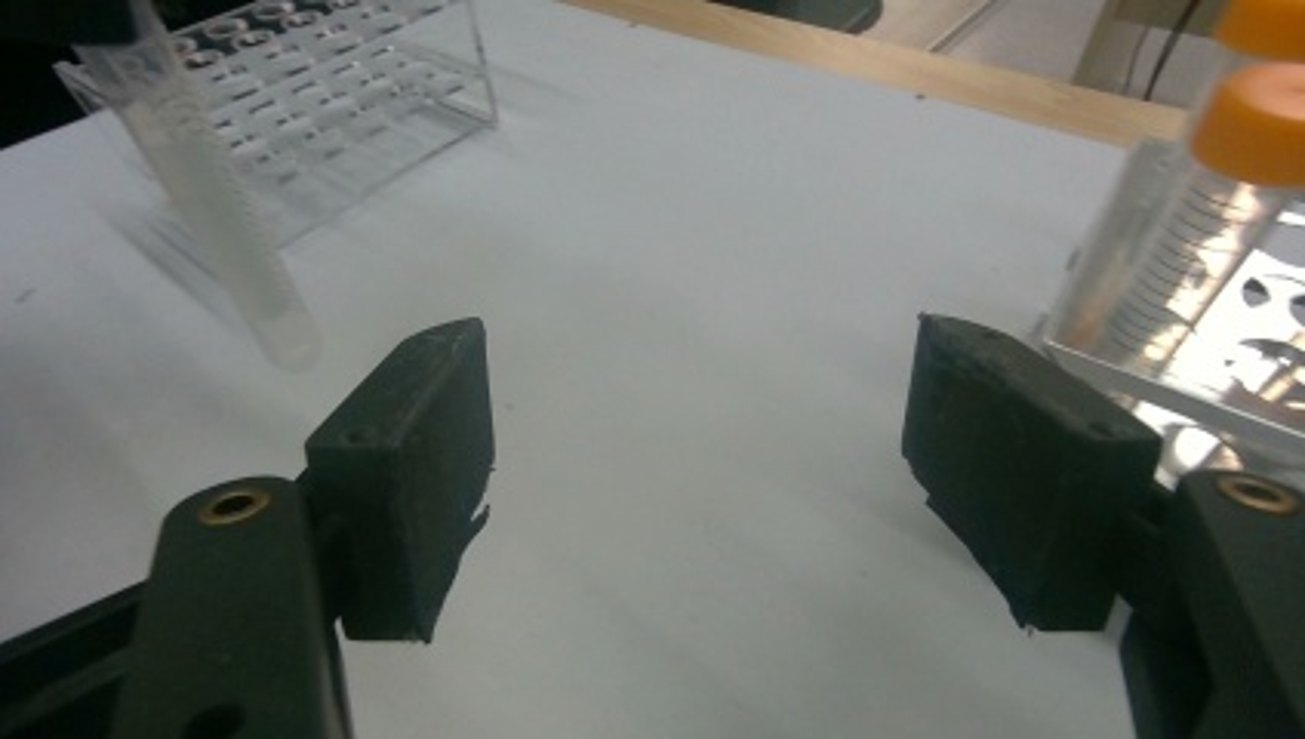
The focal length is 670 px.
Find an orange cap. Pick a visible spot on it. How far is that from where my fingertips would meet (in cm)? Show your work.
Where the fingertips would meet: pixel (705, 408), depth ≈ 11.2 cm
Orange cap: pixel (1248, 137), depth ≈ 10.5 cm
Forward = object depth − fingertip depth = 10.5 − 11.2 = -0.7 cm
Right of the fingertips ≈ 8.6 cm
Down from the fingertips ≈ -4.3 cm
Distance = √(forward² + right² + down²) = √((-0.7)² + 8.6² + (-4.3)²) = 9.6 cm
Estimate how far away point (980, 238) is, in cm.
28.1
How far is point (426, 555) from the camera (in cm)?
7.5
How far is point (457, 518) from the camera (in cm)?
8.4
